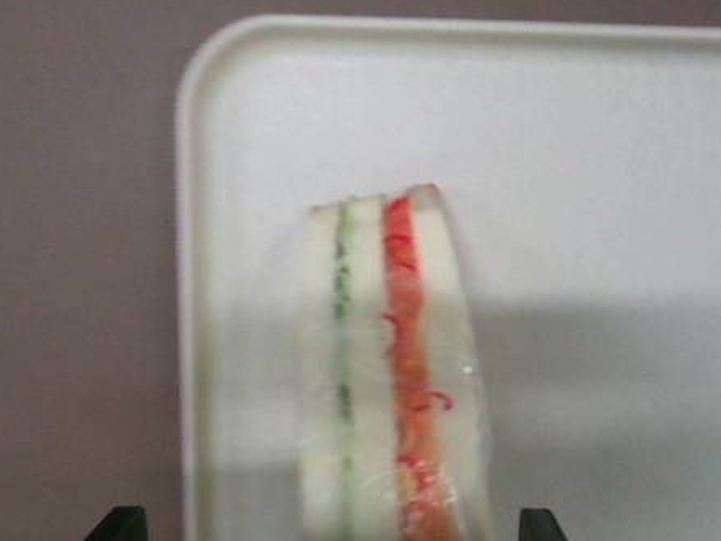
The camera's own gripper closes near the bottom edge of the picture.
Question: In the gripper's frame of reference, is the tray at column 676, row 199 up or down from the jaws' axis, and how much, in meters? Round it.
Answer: Up: 0.08 m.

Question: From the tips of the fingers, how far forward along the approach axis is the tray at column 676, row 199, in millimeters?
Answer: Approx. 76 mm.

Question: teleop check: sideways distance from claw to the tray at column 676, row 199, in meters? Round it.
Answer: Right: 0.12 m.

